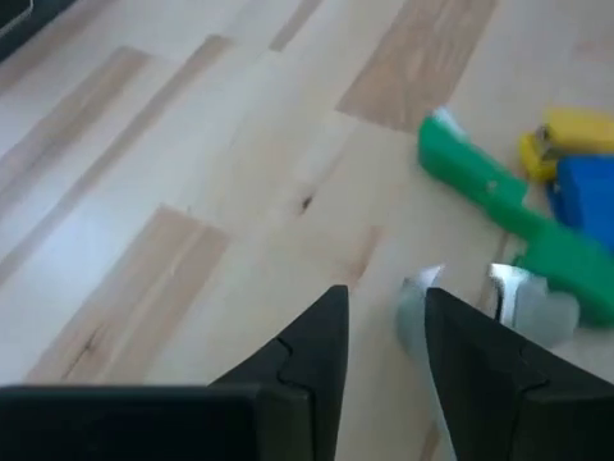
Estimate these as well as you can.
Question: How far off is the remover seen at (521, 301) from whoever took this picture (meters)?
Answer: about 0.11 meters

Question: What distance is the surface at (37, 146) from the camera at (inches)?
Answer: about 8 inches

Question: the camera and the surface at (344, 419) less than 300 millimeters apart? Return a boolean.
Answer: true

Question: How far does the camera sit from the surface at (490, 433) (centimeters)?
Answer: about 6 centimeters

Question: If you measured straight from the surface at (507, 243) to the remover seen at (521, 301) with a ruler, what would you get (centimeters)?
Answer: about 4 centimeters

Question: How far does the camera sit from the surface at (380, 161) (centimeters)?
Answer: about 17 centimeters

